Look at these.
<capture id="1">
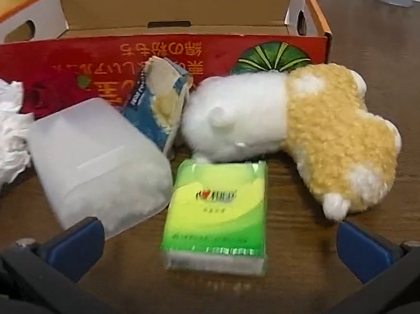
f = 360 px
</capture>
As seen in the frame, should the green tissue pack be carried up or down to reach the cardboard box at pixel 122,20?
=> up
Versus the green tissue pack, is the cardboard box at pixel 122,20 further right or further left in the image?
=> left
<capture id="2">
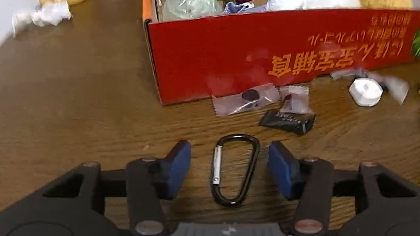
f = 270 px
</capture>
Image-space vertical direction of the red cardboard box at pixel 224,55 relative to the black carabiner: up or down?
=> up
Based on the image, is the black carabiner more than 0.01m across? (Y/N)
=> Y
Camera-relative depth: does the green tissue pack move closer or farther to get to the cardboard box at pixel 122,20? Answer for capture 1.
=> farther
